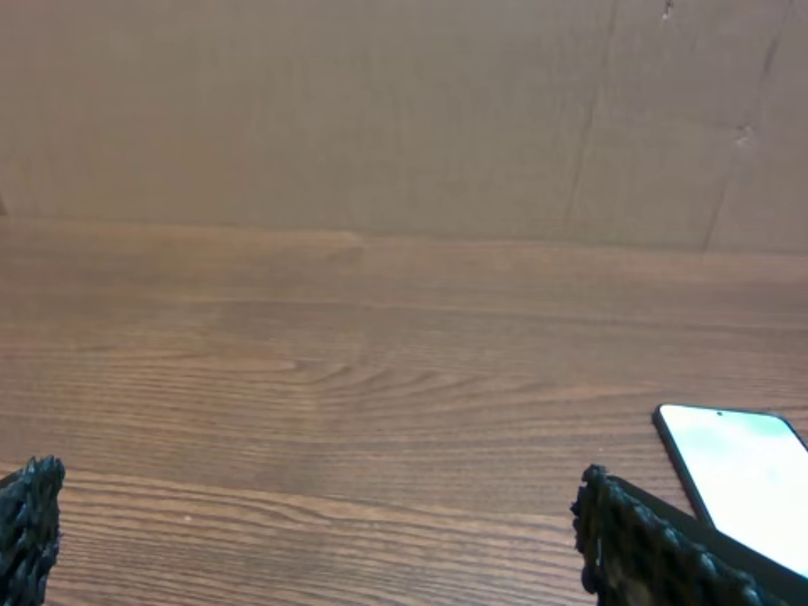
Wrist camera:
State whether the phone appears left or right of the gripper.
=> Right.
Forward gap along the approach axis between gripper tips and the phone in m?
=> Approximately 0.144 m.
